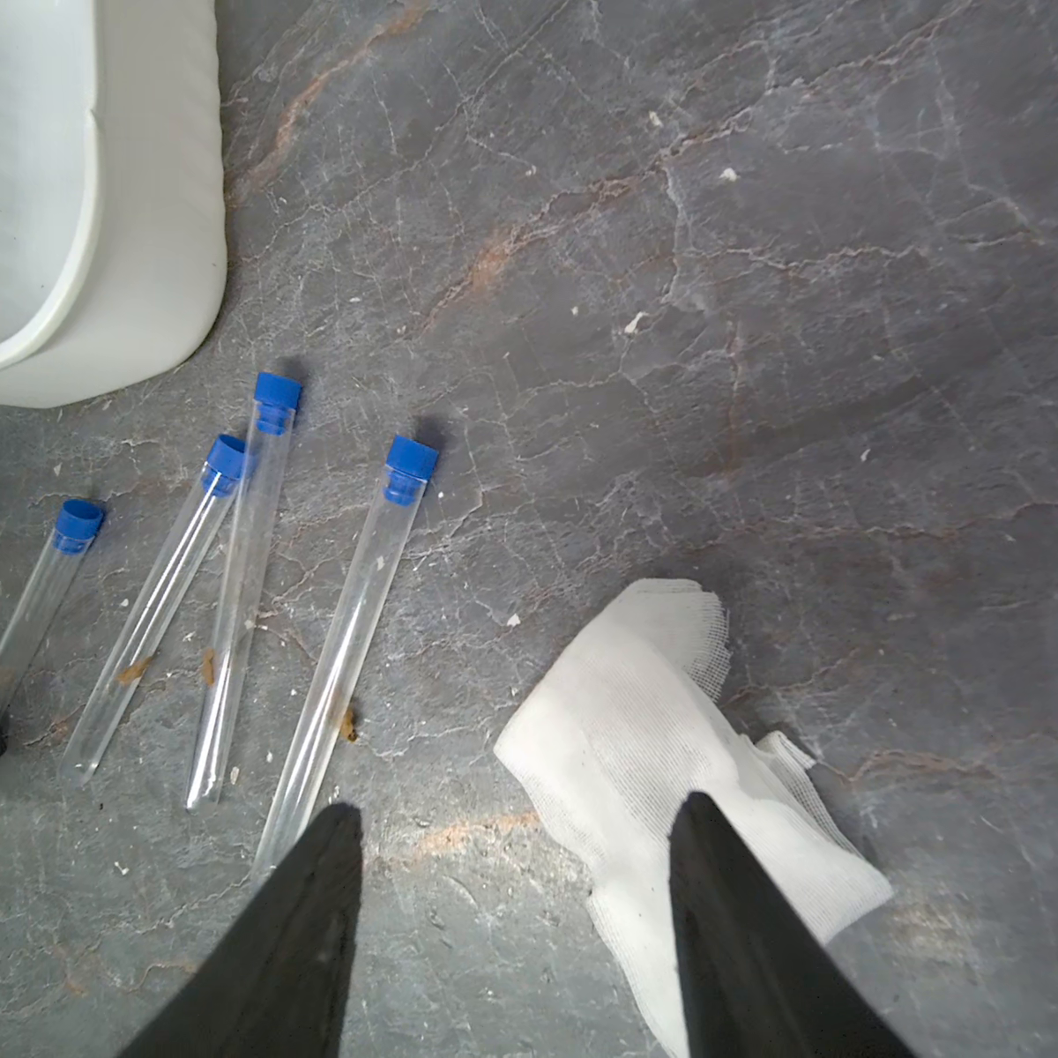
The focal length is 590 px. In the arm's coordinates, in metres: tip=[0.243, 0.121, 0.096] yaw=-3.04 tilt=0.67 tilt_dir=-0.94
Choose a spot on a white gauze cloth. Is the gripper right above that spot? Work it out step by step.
White gauze cloth: at (629, 697)
Where the gripper would land: (602, 749)
Offset right in the image ≈ 0.008 m
Offset up in the image ≈ 0.013 m
Image right, in the arm's axes = (cos(yaw), sin(yaw)) = (cos(-3.04), sin(-3.04)) = (-0.995, -0.101)
Image up, in the arm's axes = (-sin(yaw), cos(yaw)) = (0.101, -0.995)
Move = offset right × image right + offset up × image up = 0.008 × (-0.995, -0.101) + 0.013 × (0.101, -0.995) = (-0.007, -0.014) m
Goal = tip + move = (0.243, 0.121) + (-0.007, -0.014) = (0.236, 0.107) m
Length of the move = √((-0.007)² + (-0.014)²) = 0.016 m
Lined up (within 0.02 m)? 0.016 < 0.02, so yes
